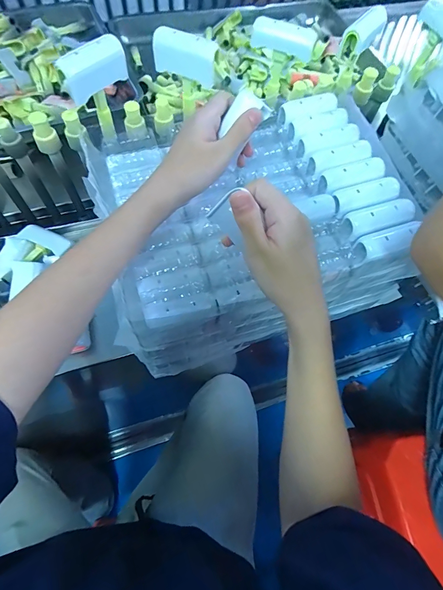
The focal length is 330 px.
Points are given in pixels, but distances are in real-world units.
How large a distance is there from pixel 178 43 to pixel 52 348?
0.34 metres

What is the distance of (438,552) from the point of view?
49.4 centimetres

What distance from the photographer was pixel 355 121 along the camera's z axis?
1.383ft

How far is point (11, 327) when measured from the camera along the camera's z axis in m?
0.27

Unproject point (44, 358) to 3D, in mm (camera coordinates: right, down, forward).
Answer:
(-151, 54, 283)

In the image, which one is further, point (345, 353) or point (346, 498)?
point (345, 353)

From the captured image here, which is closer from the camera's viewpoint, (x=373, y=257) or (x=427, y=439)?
(x=373, y=257)

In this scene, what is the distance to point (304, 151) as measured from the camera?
404mm

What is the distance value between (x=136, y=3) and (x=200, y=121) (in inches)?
32.75

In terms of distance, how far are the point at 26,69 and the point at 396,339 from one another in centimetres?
142.2

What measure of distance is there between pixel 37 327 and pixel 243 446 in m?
0.47

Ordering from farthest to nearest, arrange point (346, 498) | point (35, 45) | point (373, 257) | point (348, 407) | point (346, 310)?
1. point (348, 407)
2. point (35, 45)
3. point (346, 310)
4. point (373, 257)
5. point (346, 498)

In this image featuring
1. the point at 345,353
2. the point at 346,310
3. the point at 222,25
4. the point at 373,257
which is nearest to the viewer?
the point at 373,257

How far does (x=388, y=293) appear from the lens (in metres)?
0.46

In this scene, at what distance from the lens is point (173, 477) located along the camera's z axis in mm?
588

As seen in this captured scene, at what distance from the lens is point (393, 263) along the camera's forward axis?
0.37 meters

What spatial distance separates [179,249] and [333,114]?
0.882ft

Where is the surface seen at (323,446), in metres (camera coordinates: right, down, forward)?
(0.096, 0.142, 0.312)

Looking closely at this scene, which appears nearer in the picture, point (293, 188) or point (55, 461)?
point (293, 188)

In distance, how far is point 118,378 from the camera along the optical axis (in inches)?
33.47

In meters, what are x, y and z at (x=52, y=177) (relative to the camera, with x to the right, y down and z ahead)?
(-0.321, -0.223, 0.627)

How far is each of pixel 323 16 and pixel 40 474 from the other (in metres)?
1.29

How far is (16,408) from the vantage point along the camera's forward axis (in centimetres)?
27.7
